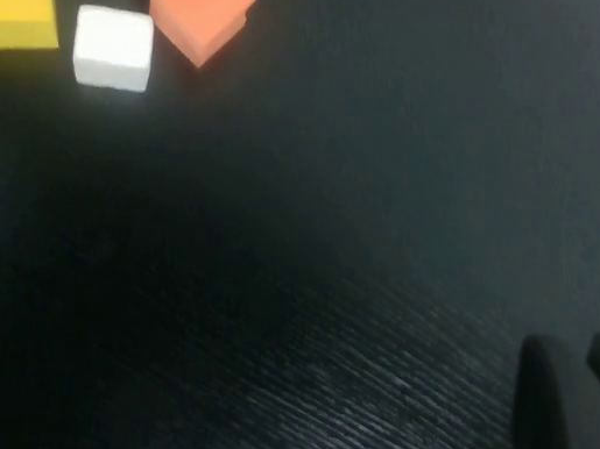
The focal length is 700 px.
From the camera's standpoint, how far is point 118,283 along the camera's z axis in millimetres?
397

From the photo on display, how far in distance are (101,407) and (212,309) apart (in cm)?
7.9

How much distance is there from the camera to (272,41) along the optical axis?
1.539 feet

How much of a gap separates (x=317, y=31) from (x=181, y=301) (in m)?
0.206

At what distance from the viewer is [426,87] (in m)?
0.491

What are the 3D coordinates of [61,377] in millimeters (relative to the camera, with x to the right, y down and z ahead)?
(-126, 81, 375)

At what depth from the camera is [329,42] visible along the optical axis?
481 mm

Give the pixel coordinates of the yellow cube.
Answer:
(11,8)

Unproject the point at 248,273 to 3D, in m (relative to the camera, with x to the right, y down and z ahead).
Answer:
(-0.030, 0.029, 0.419)

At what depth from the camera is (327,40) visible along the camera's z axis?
1.580ft

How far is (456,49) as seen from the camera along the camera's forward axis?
506 mm

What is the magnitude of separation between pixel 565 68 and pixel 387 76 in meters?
0.144

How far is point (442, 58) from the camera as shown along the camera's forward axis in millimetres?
501

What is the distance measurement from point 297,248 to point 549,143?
0.207 meters

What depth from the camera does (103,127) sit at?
1.391 ft
